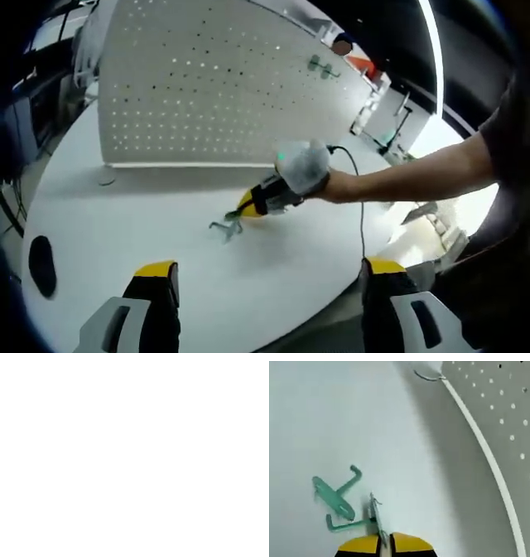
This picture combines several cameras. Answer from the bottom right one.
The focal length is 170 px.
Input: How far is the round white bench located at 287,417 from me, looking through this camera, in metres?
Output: 0.164 metres.
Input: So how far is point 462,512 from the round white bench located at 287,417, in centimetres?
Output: 22.0 centimetres.
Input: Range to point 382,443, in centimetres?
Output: 17.5 centimetres.
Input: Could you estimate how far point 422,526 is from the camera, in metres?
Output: 0.135 metres.
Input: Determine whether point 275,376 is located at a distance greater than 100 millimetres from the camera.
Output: Yes.
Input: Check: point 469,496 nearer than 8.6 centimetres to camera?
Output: No.
